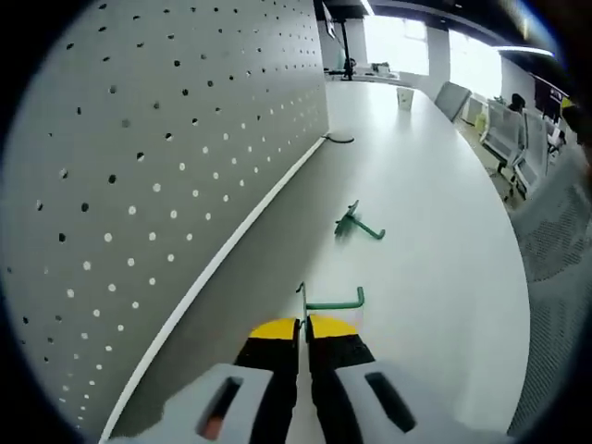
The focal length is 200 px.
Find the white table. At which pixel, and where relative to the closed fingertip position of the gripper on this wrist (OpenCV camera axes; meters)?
[434,277], offset (0.124, -0.004, 0.017)

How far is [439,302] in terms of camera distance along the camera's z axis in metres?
0.125

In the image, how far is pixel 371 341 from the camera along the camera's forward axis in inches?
4.62

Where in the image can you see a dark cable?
[343,141]

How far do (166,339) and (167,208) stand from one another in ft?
0.391

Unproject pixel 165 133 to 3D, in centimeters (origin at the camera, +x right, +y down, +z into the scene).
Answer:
(-9.1, -6.3, 10.0)

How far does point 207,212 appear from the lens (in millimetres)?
159

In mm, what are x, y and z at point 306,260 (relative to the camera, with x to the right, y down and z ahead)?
(7, 31, 175)

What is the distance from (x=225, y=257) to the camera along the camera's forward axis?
18.9 centimetres

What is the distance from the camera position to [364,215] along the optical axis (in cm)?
20.7

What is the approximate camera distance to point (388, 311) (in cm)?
13.1

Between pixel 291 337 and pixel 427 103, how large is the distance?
1.140 metres

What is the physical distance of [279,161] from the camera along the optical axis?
24.3cm

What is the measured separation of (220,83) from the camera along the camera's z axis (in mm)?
123

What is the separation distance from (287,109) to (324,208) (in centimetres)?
13.9

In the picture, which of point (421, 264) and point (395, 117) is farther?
point (395, 117)

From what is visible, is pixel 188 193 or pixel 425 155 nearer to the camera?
pixel 188 193

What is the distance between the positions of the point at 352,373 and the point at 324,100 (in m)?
0.395

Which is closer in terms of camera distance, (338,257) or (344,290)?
(344,290)
